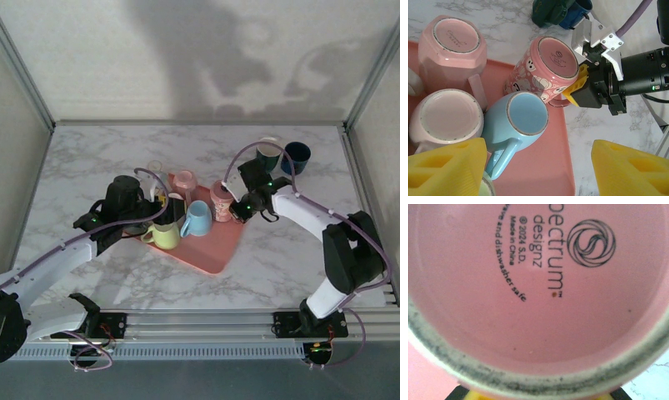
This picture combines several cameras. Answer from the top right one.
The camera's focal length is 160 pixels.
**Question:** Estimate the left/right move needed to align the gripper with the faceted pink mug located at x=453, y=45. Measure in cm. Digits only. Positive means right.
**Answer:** -9.3

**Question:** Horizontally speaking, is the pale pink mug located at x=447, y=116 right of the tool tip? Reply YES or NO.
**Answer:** NO

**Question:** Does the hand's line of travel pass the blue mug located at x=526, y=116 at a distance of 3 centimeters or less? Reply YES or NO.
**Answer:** NO

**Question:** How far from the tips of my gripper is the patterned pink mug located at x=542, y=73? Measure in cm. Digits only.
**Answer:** 12.8

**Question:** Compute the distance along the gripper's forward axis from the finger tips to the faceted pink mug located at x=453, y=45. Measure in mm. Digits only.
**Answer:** 104

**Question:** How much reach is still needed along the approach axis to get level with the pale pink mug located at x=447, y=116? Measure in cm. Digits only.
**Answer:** 4.9

